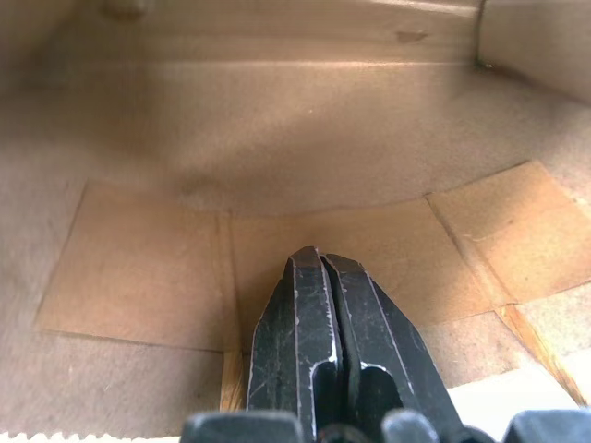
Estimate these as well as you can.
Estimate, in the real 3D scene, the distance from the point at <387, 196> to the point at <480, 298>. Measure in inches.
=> approx. 1.6 inches
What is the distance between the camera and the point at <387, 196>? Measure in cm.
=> approx. 12.1 centimeters
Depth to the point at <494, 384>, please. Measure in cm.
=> approx. 9.1 centimeters
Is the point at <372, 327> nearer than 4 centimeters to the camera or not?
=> no
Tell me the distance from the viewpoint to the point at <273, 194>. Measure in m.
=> approx. 0.116 meters
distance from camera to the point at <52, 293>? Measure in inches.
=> approx. 3.4 inches
